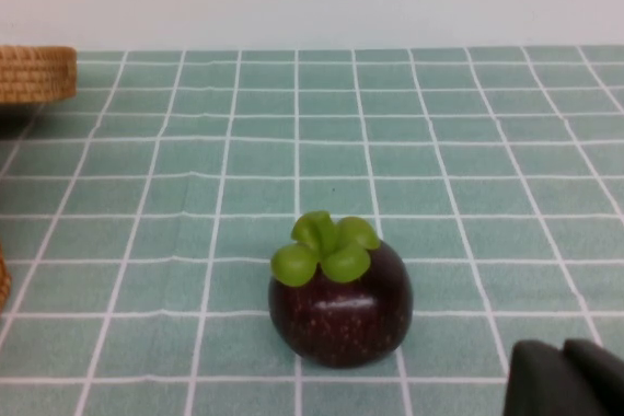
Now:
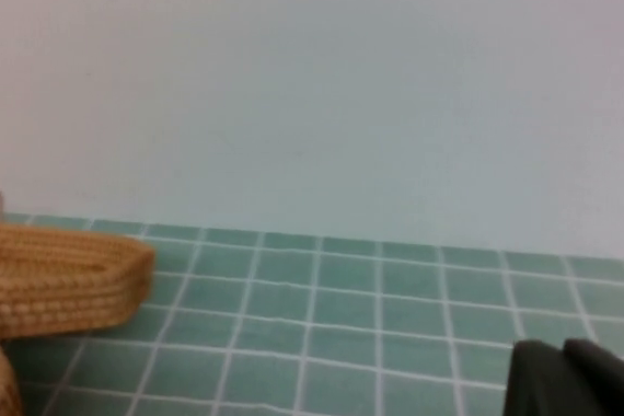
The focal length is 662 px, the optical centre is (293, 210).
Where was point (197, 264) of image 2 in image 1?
[124, 79]
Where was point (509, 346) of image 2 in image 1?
[413, 117]
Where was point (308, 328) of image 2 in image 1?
[231, 119]
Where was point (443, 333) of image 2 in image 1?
[355, 112]
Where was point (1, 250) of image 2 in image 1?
out of view
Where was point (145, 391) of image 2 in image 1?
[80, 174]
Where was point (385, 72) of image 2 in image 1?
out of view
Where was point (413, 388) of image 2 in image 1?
[327, 152]
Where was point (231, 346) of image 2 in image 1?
[159, 135]
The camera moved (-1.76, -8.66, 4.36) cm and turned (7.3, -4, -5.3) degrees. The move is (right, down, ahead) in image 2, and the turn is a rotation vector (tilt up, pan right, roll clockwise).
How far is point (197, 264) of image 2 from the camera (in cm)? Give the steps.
In image 1: (124, 79)
Lens distortion: small
With the camera's turn undone = (124, 79) rotated by (-7.3, 4, 5.3) degrees = (183, 154)
Parallax in y = 154 - 264 = -110 px
Pixels from centre = 154 - 210 = -56 px
Depth = (focal length * move down - pixels from centre * move ahead) / parallax = (662 * (-8.66) - (-56) * 4.36) / (-110) = (-5732.92 - (-244.16)) / (-110) = -5488.76 / (-110) = 49.9 cm
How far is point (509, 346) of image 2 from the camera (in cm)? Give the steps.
In image 1: (413, 117)
Lens distortion: small
With the camera's turn undone = (413, 117) rotated by (-7.3, 4, 5.3) degrees = (464, 215)
Parallax in y = 215 - 346 = -131 px
Pixels from centre = 215 - 210 = 5 px
Depth = (focal length * move down - pixels from centre * move ahead) / parallax = (662 * (-8.66) - 5 * 4.36) / (-131) = (-5732.92 - 21.8) / (-131) = -5754.72 / (-131) = 43.9 cm
